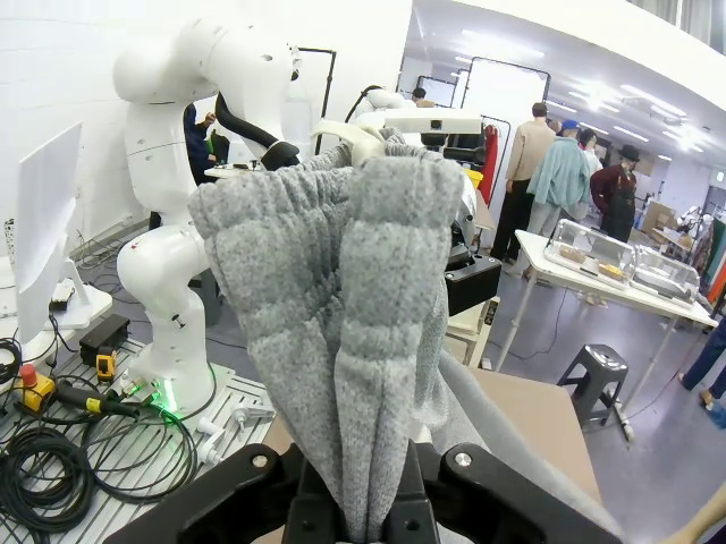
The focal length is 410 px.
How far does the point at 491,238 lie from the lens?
438.3 cm

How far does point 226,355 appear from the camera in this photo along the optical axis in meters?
2.106

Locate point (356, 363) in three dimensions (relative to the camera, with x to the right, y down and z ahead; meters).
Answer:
(-0.001, 0.015, 0.076)

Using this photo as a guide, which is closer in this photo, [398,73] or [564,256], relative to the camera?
[564,256]

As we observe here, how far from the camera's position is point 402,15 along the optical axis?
328.7cm

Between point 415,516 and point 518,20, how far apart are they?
13.965 ft

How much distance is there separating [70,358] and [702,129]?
6.833 metres

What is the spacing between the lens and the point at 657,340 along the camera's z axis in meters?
3.124

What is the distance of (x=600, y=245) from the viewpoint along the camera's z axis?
1709 millimetres

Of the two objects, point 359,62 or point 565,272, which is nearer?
point 565,272

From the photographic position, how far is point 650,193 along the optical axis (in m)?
5.426

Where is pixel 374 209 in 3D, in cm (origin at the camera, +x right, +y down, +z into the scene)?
(0.2, -1.3, 7.3)

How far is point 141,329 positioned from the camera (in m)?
2.118

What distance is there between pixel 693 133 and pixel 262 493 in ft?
22.724

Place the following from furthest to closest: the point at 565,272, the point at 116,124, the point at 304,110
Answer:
the point at 116,124
the point at 304,110
the point at 565,272

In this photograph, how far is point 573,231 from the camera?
173.5 centimetres

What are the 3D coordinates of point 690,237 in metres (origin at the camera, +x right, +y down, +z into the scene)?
(4.348, -0.588, 4.243)

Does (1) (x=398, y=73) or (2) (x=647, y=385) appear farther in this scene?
(1) (x=398, y=73)

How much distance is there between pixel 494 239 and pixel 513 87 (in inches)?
66.82

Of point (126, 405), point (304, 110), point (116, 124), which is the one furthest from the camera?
point (116, 124)

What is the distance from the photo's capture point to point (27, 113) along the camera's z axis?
69.77 inches

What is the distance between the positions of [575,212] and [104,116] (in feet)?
13.520

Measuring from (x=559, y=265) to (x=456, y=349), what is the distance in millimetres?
770
